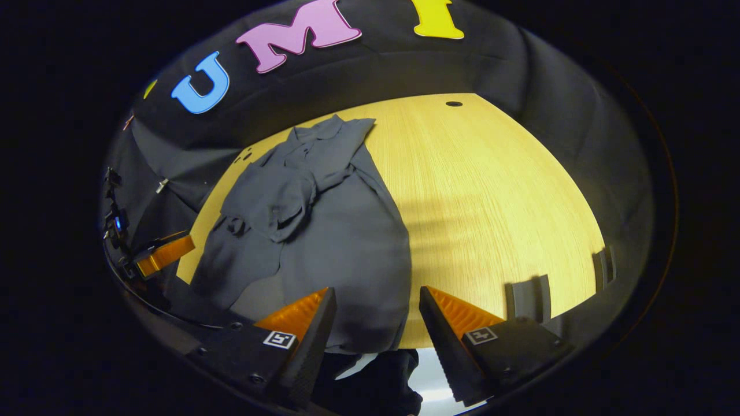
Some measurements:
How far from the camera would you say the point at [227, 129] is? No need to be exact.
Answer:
around 22 in
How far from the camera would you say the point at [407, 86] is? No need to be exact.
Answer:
around 20 in
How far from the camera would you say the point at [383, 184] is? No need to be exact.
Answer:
around 12 in
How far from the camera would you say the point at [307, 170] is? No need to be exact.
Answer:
around 14 in
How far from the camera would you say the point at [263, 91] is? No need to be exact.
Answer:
around 18 in
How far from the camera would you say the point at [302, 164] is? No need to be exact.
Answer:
around 16 in
